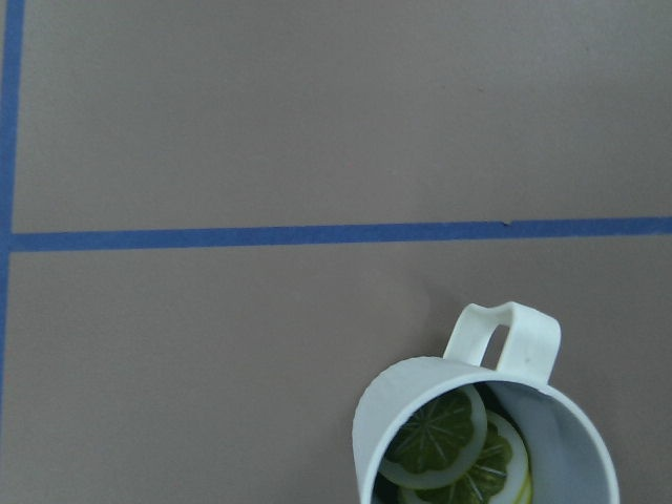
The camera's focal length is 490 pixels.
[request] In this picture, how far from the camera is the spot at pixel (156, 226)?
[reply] approximately 0.262 meters
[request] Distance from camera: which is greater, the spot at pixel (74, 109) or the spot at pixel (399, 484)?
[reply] the spot at pixel (74, 109)
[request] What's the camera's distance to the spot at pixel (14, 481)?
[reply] approximately 0.245 meters
